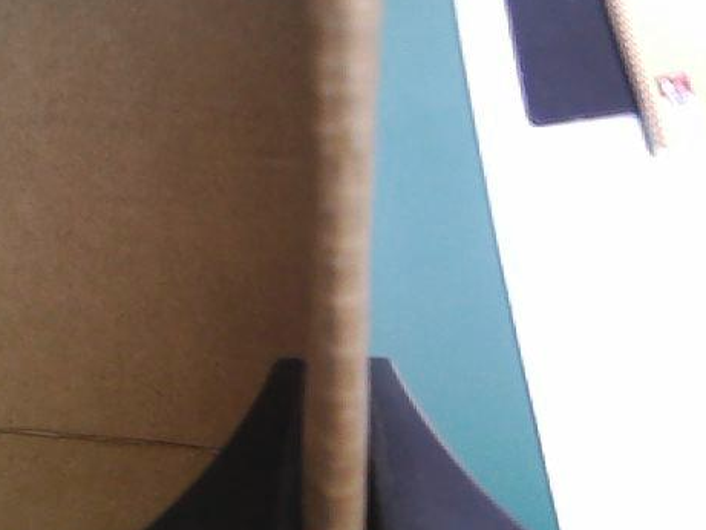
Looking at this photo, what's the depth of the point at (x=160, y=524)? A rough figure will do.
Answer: 8 centimeters.
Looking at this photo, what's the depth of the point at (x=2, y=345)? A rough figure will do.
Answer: 18 centimeters.
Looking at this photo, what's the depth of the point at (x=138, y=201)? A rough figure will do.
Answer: 16 centimeters.
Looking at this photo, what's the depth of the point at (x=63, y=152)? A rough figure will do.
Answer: 16 centimeters.
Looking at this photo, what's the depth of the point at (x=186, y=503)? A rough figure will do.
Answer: 8 centimeters.
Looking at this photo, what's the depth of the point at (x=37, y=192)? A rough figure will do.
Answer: 16 centimeters.
